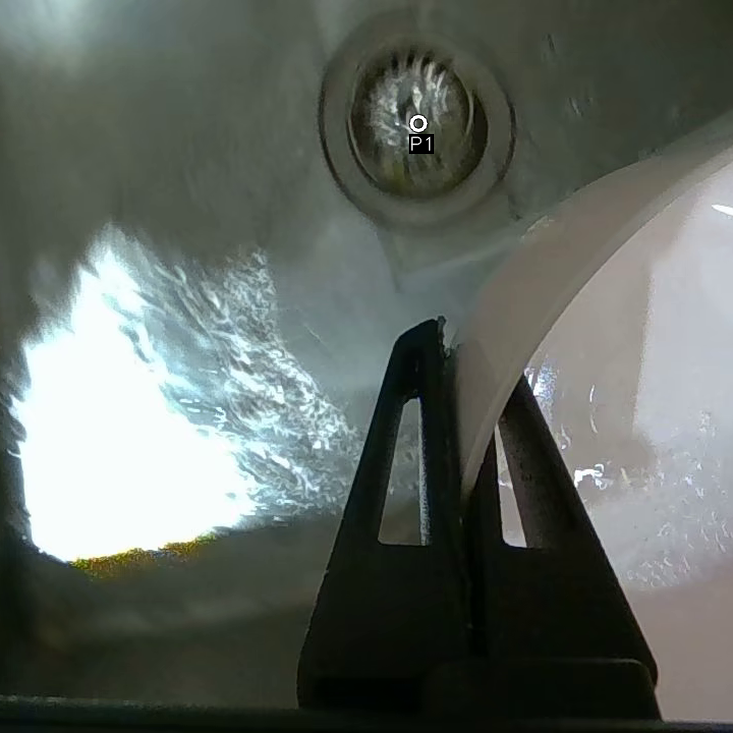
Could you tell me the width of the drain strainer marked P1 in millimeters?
112
